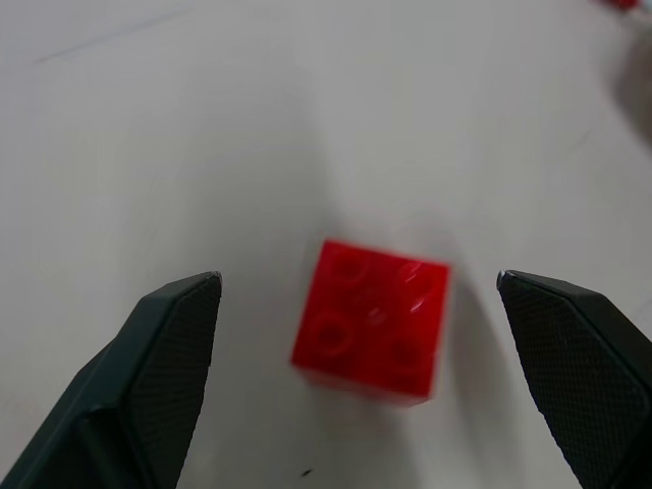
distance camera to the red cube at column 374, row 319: 9.0 cm.
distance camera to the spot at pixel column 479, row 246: 11.7 cm.
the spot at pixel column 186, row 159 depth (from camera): 14.2 cm.
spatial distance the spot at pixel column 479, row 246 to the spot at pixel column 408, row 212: 2.3 cm.
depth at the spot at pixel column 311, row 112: 14.7 cm.
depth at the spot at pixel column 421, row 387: 8.6 cm.
